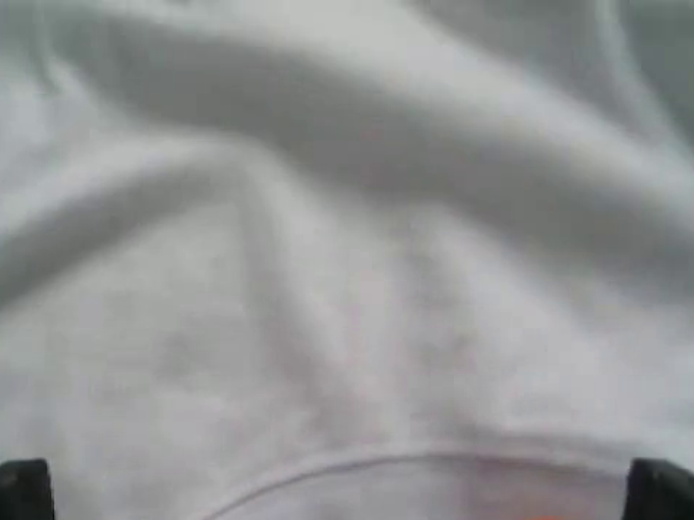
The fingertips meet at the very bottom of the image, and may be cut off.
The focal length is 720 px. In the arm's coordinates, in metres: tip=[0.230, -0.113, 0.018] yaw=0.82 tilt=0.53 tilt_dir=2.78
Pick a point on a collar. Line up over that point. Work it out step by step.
Collar: pixel (352, 485)
Where the gripper would land: (379, 488)
Gap right in the picture ~ -0.006 m
Gap up in the picture ~ 0.000 m
Picture right, in the arm's axes = (cos(yaw), sin(yaw)) = (cos(0.82), sin(0.82)) = (0.682, 0.731)
Picture up, in the arm's axes = (-sin(yaw), cos(yaw)) = (-0.731, 0.682)
Move = gap right * picture right + gap up * picture up = -0.006 * (0.682, 0.731) + 0.000 * (-0.731, 0.682) = (-0.004, -0.004) m
Target = tip + move = (0.230, -0.113) + (-0.004, -0.004) = (0.226, -0.117) m
Distance to move = sqrt((-0.004)**2 + (-0.004)**2) = 0.006 m
Already lined up (within 0.02 m)? 0.006 < 0.02, so yes
